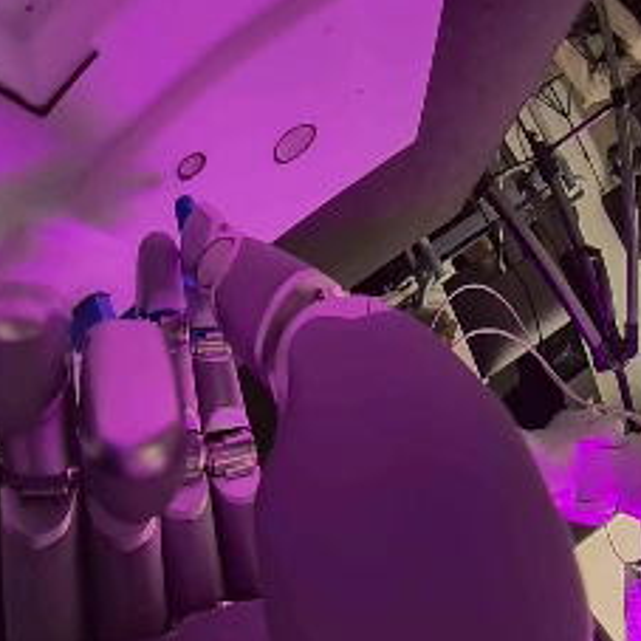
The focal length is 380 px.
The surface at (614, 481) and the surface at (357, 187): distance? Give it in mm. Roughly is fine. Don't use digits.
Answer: Four hundred twenty-four millimetres
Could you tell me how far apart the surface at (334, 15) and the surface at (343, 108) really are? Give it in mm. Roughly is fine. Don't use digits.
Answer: Fifty-four millimetres
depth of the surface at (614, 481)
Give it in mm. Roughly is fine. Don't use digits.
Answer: Three hundred seventy-nine millimetres
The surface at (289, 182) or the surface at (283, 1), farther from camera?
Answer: The surface at (289, 182)
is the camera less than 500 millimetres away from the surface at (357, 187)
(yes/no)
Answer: Yes
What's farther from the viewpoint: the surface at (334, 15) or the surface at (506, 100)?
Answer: The surface at (506, 100)
